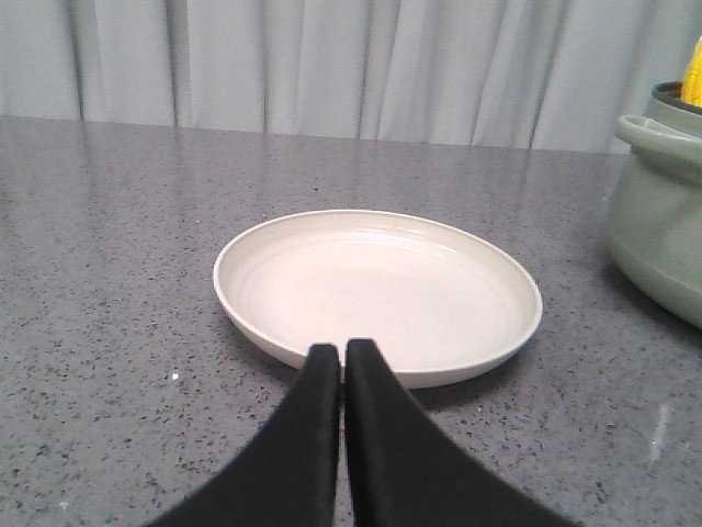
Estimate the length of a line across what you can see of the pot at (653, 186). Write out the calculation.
Real span ≈ 14.0 cm
Edges: (653, 88), (653, 299)
Span in pixels = 299 - 88 = 211 px
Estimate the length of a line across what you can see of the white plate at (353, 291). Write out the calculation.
Real span ≈ 18.5 cm
Edges: (214, 267), (537, 324)
Span in pixels = √((537 - 214)² + (324 - 267)²) = 328 px
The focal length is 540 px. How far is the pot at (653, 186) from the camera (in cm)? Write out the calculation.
Depth = focal length · real span / span in pixels = 540 · 14.0 / 211 = 35.8 cm
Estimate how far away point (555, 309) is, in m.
0.36
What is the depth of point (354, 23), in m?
0.69
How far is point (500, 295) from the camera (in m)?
0.35
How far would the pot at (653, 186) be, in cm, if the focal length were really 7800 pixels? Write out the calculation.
Depth = focal length · real span / span in pixels = 7800 · 14.0 / 211 = 517.5 cm
